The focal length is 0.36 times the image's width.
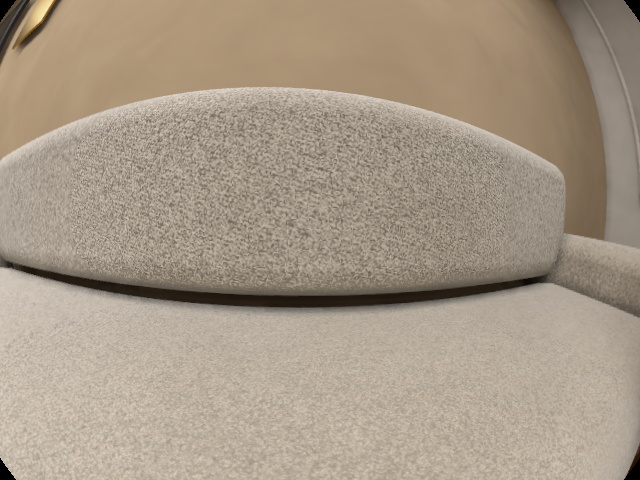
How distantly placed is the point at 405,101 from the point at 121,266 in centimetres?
75.1

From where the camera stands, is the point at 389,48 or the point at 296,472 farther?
the point at 389,48

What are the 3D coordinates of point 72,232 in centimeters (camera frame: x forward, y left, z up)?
(31.0, 55.4, 1.7)

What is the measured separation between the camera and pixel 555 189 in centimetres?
46.5

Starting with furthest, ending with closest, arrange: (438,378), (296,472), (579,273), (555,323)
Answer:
(579,273), (555,323), (438,378), (296,472)

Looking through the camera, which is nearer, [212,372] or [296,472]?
[296,472]

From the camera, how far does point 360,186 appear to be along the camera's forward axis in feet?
1.255

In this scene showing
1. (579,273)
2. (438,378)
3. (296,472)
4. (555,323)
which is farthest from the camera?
(579,273)

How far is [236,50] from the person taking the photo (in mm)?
418

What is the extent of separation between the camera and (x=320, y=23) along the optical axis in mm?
430

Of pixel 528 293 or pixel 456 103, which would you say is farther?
pixel 456 103

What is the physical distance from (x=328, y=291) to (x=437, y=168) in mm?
317

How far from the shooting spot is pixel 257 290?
0.412 meters

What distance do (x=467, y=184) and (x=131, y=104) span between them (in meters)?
0.735

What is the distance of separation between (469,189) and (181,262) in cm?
58.0

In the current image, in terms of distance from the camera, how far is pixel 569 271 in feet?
1.471

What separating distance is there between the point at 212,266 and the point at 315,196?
212 millimetres

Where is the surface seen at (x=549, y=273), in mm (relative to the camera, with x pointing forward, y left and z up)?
(536, -814, -119)

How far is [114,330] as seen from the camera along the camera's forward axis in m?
0.236

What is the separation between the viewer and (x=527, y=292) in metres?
0.448

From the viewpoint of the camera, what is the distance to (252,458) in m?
0.117

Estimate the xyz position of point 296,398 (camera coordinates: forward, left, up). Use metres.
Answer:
(0.192, 0.023, -0.156)

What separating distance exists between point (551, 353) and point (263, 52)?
83.0 centimetres
